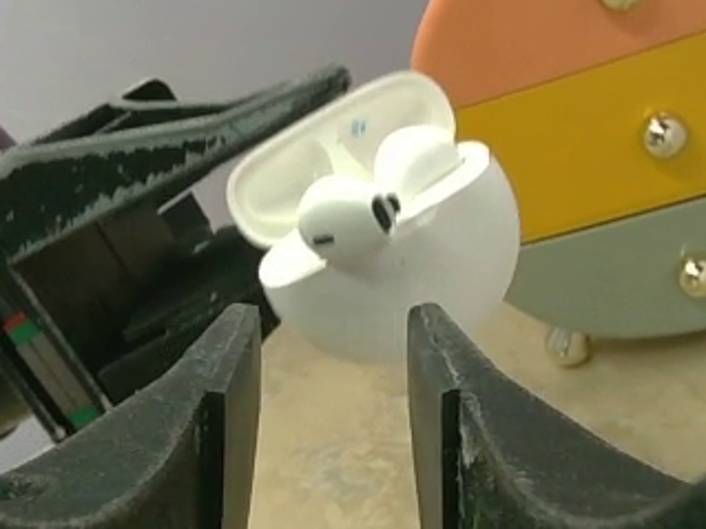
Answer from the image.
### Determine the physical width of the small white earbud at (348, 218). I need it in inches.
About 0.6 in, judging by the image.

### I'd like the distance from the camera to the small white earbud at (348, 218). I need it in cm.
Close to 14.8 cm.

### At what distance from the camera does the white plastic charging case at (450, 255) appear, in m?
That's 0.155 m.

